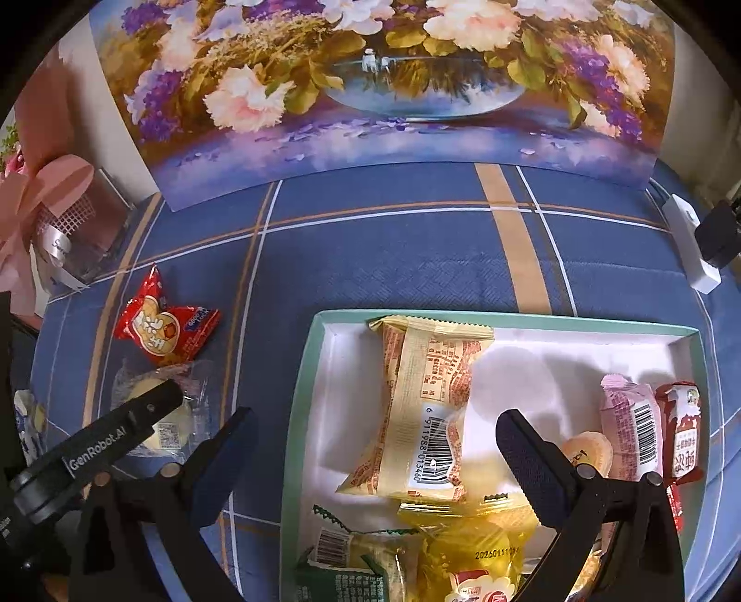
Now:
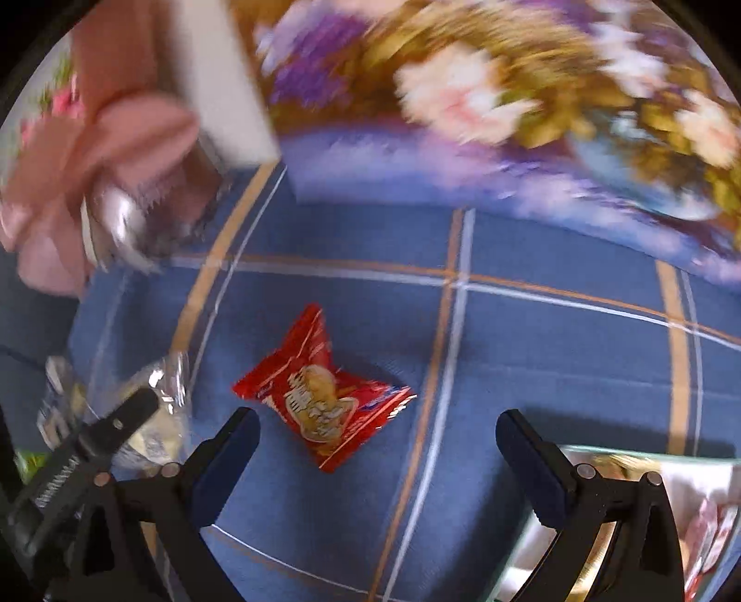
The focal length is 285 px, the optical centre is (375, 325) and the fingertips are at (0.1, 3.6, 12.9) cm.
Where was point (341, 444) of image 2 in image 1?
[178, 359]
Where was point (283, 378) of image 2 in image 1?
[134, 312]
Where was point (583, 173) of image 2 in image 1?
[351, 115]
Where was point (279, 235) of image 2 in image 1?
[160, 239]
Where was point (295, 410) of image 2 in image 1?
[136, 327]
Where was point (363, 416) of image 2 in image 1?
[191, 337]
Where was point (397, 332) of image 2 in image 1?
[220, 276]
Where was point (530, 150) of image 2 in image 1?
[303, 116]
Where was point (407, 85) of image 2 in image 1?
[212, 105]
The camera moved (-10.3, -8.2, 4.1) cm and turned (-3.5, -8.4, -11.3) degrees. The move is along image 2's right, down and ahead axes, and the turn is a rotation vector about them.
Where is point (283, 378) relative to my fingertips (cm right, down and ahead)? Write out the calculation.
Same point in image 1: (134, 312)
Lens distortion: too large to triangulate
Estimated depth ≈ 14.0 cm
Right of the camera ≈ -4.7 cm
Down from the camera ≈ 2.7 cm
From the fingertips = (right, down, depth) − fingertips = (-4.7, 2.7, 14.0) − (0.1, 3.6, 12.9) = (-4.8, -0.9, 1.1) cm
Between the fingers? maybe
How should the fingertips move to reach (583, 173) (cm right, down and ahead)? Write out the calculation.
Same point in image 1: (351, 115)
Lens distortion: too large to triangulate
Estimated depth ≈ 14.0 cm
Right of the camera ≈ 14.8 cm
Down from the camera ≈ -10.8 cm
From the fingertips = (right, down, depth) − fingertips = (14.8, -10.8, 14.0) − (0.1, 3.6, 12.9) = (14.7, -14.4, 1.1) cm
Between the fingers? no
